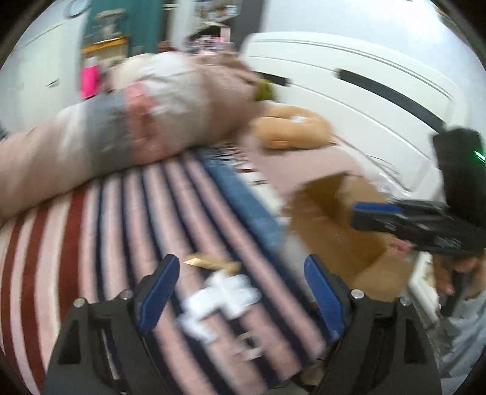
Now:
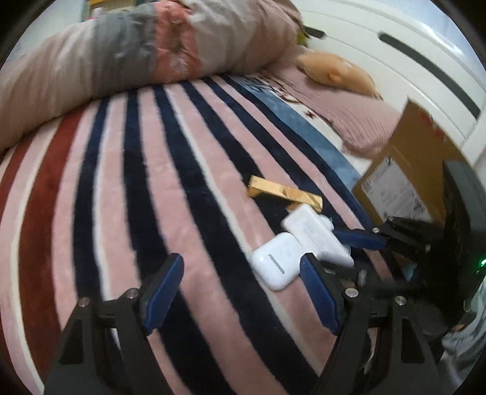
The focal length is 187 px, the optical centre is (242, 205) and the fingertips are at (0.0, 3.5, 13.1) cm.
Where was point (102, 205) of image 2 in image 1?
[107, 271]
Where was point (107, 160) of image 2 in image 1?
[108, 239]
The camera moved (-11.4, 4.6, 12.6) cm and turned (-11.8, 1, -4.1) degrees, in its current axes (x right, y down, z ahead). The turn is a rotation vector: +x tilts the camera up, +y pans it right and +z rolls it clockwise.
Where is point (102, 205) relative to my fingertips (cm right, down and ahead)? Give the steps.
Match in image 1: (107, 271)
Lens distortion: too large to triangulate
Estimated depth ≈ 16.1 cm
Right of the camera ≈ -15.2 cm
Down from the camera ≈ 0.0 cm
From the fingertips = (right, down, depth) - fingertips = (-15.2, 0.0, 16.1) - (0.0, 3.5, 13.1) = (-15.2, -3.5, 3.0) cm
Between the fingers? no
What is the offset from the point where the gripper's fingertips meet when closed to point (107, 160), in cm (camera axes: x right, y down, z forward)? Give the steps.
Match in image 1: (108, 239)
Lens distortion: too large to triangulate
Estimated depth ≈ 20.0 cm
Right of the camera ≈ -18.5 cm
Down from the camera ≈ -6.2 cm
From the fingertips = (right, down, depth) - fingertips = (-18.5, -6.2, 20.0) - (0.0, 3.5, 13.1) = (-18.5, -9.7, 6.9) cm
Between the fingers? no
